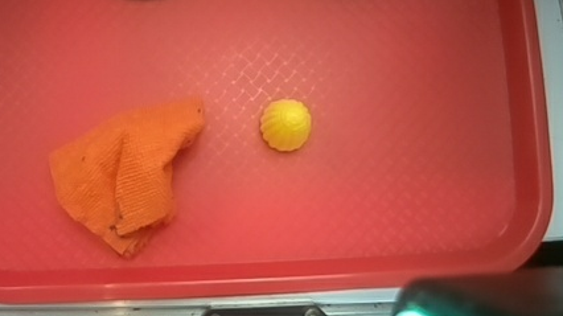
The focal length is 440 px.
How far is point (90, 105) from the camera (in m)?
0.295
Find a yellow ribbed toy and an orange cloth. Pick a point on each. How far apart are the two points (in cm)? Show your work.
Yellow ribbed toy: pixel (287, 120), depth ~ 28.0 cm
Orange cloth: pixel (112, 173), depth ~ 26.9 cm
Gap across the image ~ 11.4 cm
Depth gap = 28.0 - 26.9 = 1.1 cm
Distance = sqrt(gap across the image**2 + depth gap**2) = sqrt(11.4**2 + 1.1**2) = 11.5 cm
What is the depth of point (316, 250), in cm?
29.4
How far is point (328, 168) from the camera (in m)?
0.296
